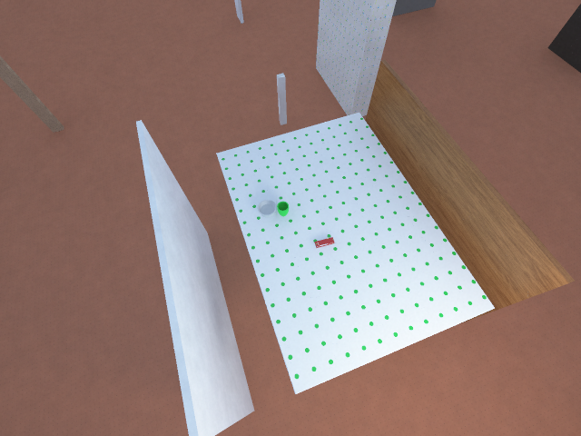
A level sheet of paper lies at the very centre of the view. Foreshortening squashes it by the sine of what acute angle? 61°
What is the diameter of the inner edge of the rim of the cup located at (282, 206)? 1.5 inches
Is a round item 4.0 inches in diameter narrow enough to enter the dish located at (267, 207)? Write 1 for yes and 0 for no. 0
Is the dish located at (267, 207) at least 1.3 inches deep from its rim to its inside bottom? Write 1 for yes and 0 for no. 0
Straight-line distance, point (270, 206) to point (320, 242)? 10.4 inches
